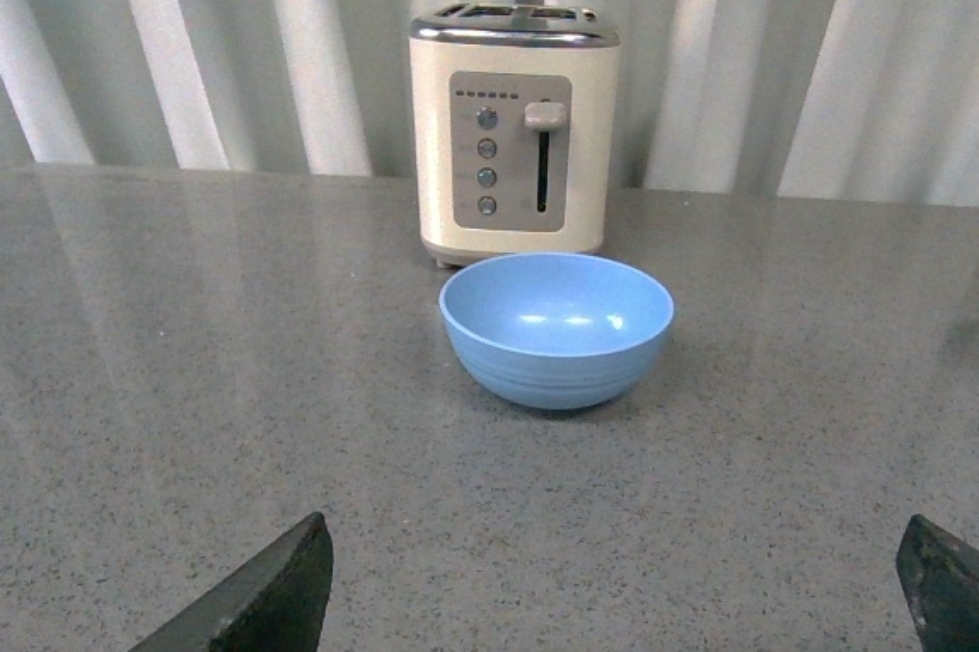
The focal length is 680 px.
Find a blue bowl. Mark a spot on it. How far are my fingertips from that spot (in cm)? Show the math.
Where the fingertips would meet: at (604, 539), depth ≈ 10.2 cm
Blue bowl: at (558, 326), depth ≈ 45.4 cm
Forward = object depth − fingertip depth = 45.4 − 10.2 = 35.2 cm
Right of the fingertips ≈ 0.0 cm
Down from the fingertips ≈ -6.7 cm
Distance = √(forward² + right² + down²) = √(35.2² + 0.0² + (-6.7)²) = 35.8 cm
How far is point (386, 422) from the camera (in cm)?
38.4
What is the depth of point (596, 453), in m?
0.37
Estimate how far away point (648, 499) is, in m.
0.34
